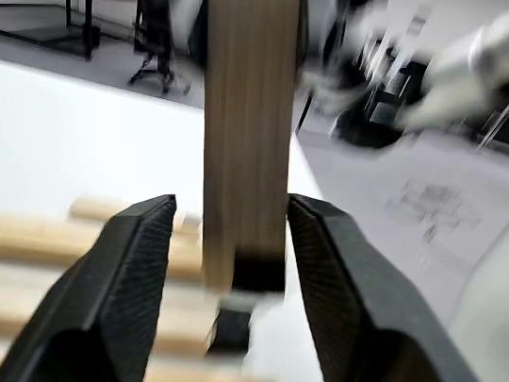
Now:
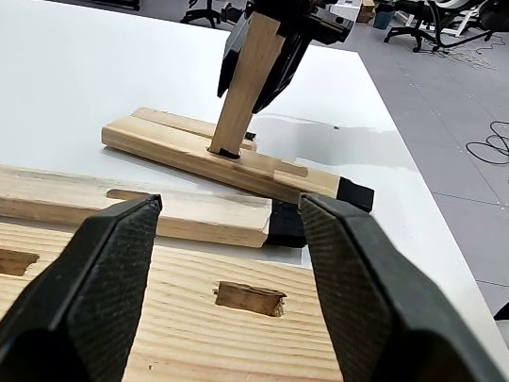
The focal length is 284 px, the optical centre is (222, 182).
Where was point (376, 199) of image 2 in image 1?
hidden
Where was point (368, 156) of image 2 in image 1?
hidden
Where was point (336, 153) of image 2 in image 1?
hidden
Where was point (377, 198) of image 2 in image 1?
hidden
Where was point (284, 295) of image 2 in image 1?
out of view
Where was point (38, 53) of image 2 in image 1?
out of view
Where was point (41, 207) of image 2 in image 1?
out of view
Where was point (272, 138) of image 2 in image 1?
hidden
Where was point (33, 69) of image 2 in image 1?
out of view
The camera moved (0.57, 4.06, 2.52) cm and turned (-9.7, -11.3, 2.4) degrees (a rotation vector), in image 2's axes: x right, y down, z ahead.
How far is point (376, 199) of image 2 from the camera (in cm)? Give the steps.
Match in image 1: hidden, so can't triangulate
Estimated depth: about 26.4 cm
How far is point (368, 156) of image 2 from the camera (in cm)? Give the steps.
Match in image 1: hidden, so can't triangulate
Estimated depth: about 31.6 cm
